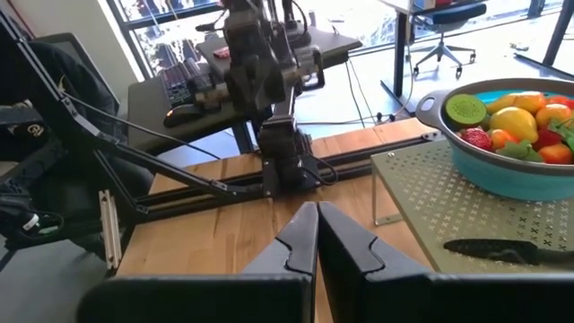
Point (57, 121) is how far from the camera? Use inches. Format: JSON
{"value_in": 18.8}

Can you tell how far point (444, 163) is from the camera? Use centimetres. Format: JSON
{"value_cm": 40.6}

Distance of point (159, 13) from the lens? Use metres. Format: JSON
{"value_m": 3.177}

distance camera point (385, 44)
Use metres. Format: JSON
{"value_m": 3.475}

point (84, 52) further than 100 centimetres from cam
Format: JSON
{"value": true}

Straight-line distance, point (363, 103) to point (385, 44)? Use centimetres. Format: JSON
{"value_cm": 131.9}

